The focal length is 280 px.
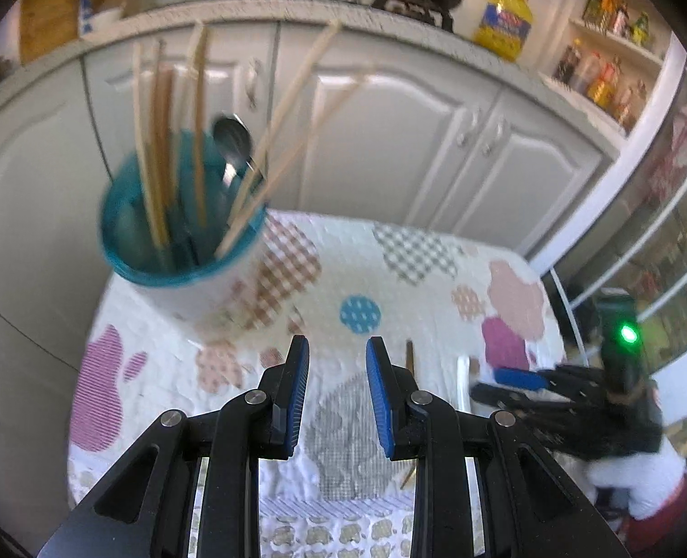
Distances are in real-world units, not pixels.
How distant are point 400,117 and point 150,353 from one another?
57.0cm

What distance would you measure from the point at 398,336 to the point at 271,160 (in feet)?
1.599

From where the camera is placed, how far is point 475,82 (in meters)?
0.407

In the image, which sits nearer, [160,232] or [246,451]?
[246,451]

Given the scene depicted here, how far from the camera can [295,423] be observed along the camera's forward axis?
0.249 ft

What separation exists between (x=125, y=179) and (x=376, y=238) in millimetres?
278

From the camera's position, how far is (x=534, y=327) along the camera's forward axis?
1.039 ft

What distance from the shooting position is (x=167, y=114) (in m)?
0.148

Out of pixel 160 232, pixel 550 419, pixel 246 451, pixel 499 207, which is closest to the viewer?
pixel 246 451

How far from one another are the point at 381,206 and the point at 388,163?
0.134 meters

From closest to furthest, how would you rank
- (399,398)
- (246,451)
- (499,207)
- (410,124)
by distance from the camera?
(246,451)
(399,398)
(410,124)
(499,207)

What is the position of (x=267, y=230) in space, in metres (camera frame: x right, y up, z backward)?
(-0.088, 0.057, -0.313)

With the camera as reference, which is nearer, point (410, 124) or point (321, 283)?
point (321, 283)

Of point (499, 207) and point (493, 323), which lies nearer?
point (493, 323)

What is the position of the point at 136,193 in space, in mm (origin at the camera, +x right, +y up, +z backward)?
(-158, 66, -164)

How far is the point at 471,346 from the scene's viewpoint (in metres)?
0.282

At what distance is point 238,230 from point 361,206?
563 mm

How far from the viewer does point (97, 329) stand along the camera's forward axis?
0.658 ft

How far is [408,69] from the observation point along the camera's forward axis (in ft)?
1.318

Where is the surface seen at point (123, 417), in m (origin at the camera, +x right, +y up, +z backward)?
(-0.192, -0.122, -0.165)

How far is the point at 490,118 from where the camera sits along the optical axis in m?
0.473

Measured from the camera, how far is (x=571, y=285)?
753 millimetres

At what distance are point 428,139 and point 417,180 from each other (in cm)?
11.8
